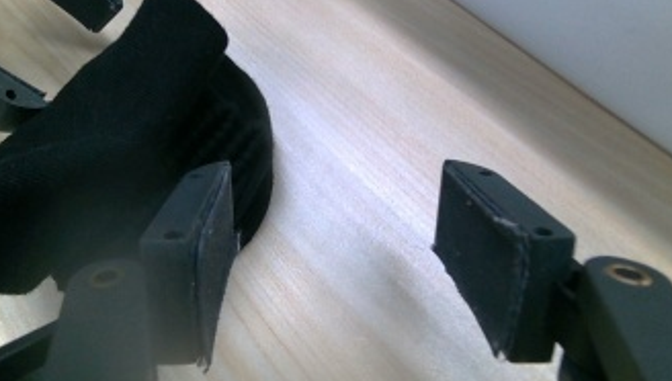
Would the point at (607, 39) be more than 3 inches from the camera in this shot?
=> yep
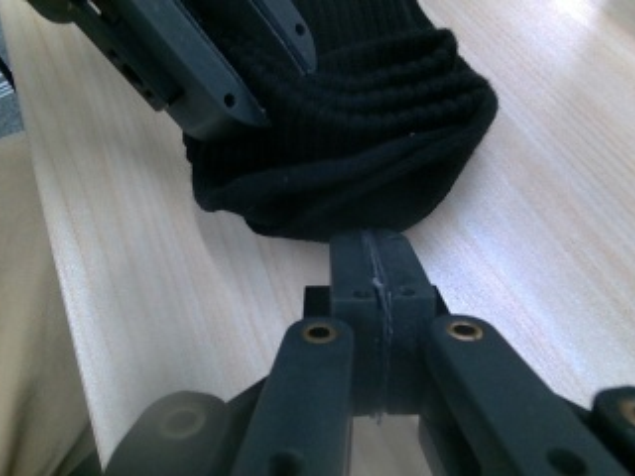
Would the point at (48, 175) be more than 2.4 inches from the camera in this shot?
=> yep
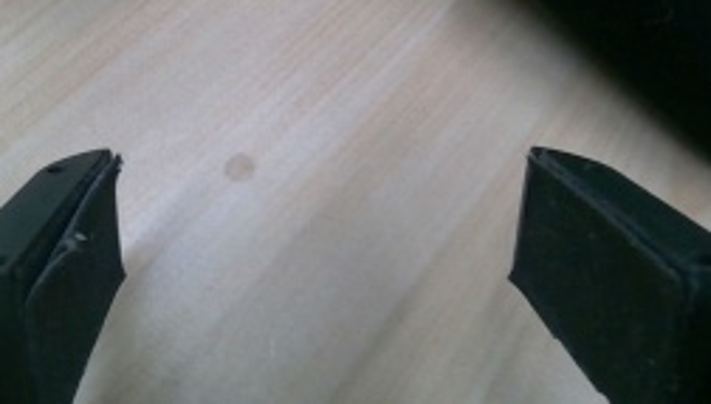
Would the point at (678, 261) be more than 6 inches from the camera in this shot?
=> nope
